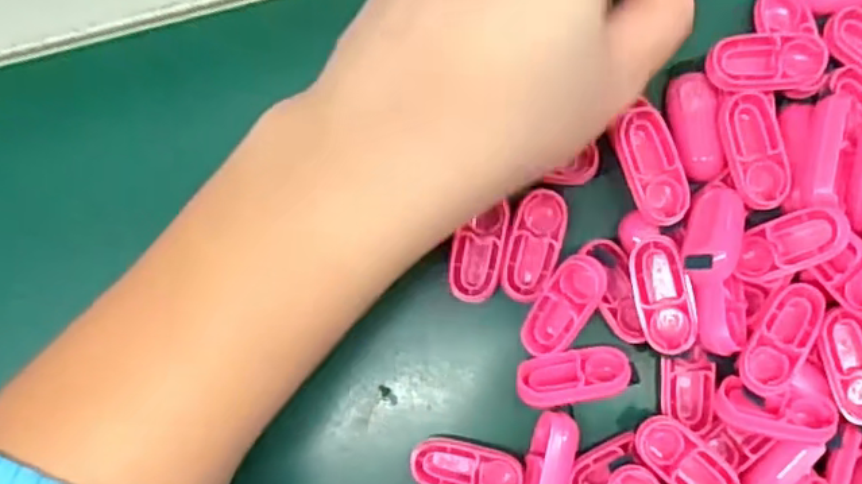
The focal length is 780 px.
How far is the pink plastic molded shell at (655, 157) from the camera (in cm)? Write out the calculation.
Edges: (630, 109), (673, 225)
Physical span ~ 3.6 cm
Span in pixels = sqrt((673 - 630)**2 + (225 - 109)**2) = 124 px
Distance from the camera = focal length * physical span / span in pixels = 780 * 3.6 / 124 = 22.6 cm
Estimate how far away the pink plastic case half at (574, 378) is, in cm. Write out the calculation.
Edges: (516, 388), (632, 366)
Physical span ~ 3.5 cm
Span in pixels = sqrt((632 - 516)**2 + (388 - 366)**2) = 118 px
Distance from the camera = focal length * physical span / span in pixels = 780 * 3.5 / 118 = 23.1 cm
